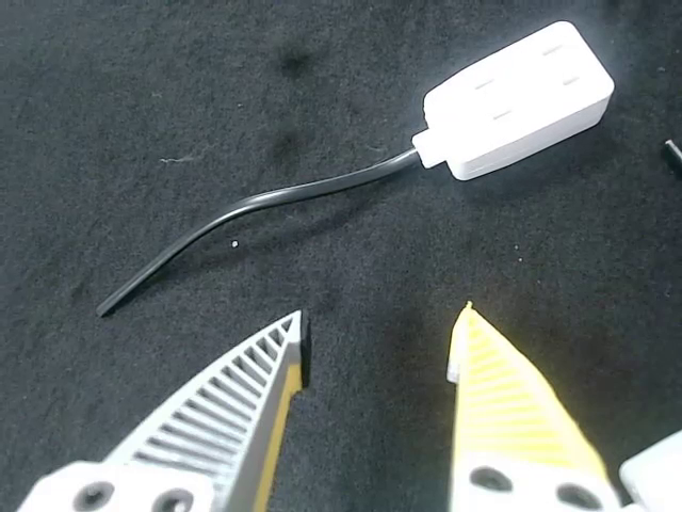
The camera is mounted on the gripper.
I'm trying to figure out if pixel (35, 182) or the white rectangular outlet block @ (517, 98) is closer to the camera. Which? The white rectangular outlet block @ (517, 98)
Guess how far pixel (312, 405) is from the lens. About 156 mm
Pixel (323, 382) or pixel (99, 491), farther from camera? Pixel (323, 382)
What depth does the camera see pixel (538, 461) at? About 83 mm
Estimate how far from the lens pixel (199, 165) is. About 192 mm
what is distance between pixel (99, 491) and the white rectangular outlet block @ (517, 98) About 142 mm
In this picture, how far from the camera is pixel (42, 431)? About 177 mm
